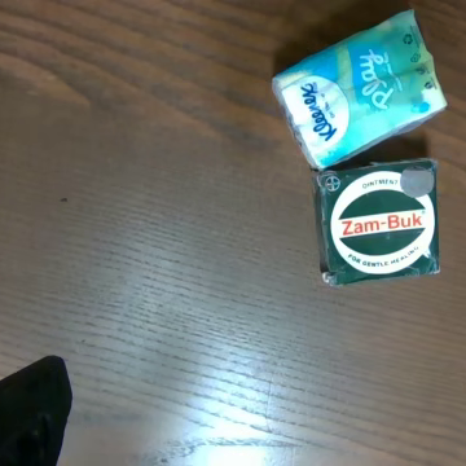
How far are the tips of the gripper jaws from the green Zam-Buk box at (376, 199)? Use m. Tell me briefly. 0.148 m.
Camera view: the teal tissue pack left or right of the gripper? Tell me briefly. Right, that's it.
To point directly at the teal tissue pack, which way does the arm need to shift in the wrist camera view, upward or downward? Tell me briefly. Up, in the camera frame.
